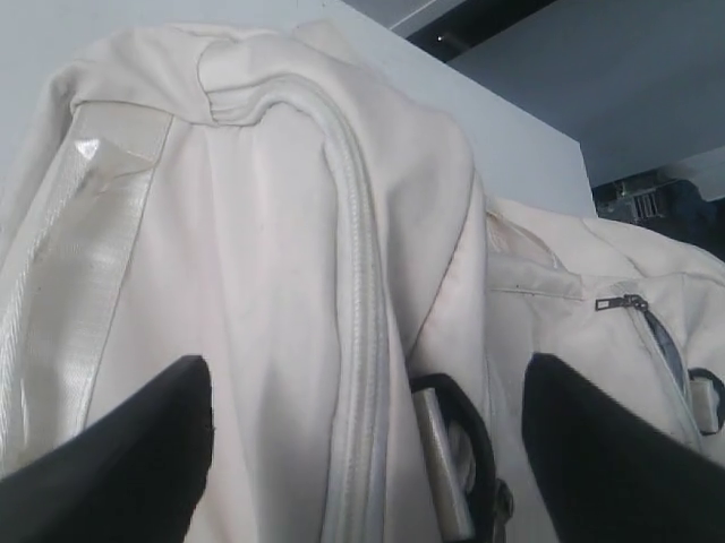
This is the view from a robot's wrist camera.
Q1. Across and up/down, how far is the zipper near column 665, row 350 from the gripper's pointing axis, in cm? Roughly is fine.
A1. right by 21 and down by 13

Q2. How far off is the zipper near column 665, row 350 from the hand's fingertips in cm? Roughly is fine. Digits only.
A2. 35

